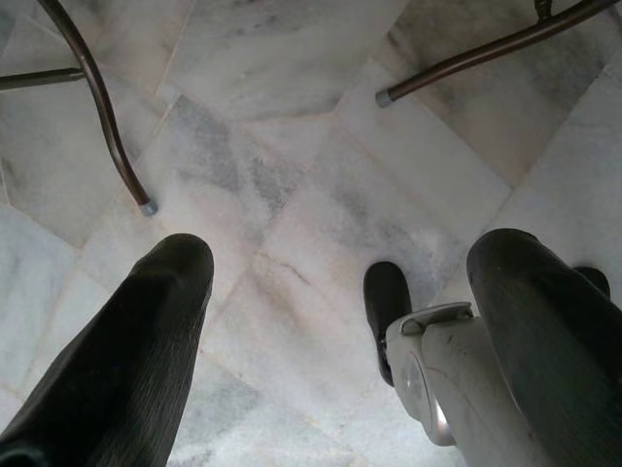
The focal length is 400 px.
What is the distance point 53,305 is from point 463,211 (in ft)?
2.29

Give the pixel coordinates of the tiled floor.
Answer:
[291,146]

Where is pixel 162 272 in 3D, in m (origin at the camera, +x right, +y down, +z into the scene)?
(-0.031, 0.008, 0.080)

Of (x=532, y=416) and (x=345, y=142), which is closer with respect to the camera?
(x=532, y=416)

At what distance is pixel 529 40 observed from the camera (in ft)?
1.57

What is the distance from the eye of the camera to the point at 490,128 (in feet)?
1.98

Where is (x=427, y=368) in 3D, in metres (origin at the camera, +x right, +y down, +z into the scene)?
(0.069, 0.083, 0.238)

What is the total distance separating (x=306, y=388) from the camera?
24.38 inches

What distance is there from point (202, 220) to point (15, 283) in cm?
35.7

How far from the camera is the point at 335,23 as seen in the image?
628 millimetres

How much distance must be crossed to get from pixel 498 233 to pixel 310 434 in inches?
24.15

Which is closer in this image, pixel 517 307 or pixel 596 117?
pixel 517 307

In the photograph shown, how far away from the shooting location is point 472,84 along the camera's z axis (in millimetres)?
607

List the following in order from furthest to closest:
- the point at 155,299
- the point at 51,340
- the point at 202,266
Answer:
the point at 51,340 > the point at 202,266 > the point at 155,299

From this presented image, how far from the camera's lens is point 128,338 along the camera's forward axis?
0.209 feet

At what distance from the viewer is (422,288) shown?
0.61m

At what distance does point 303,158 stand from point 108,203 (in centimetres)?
33.9

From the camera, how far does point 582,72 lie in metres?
0.60
